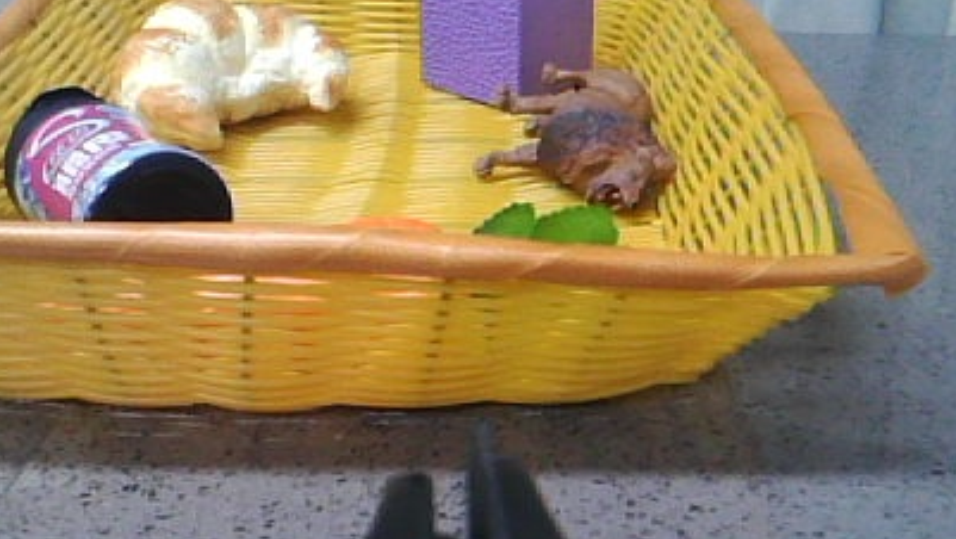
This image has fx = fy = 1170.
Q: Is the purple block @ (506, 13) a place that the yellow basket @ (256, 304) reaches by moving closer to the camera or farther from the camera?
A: farther
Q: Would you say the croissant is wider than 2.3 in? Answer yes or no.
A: yes
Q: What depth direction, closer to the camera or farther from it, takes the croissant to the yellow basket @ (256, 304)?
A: closer
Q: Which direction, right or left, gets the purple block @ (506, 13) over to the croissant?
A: left
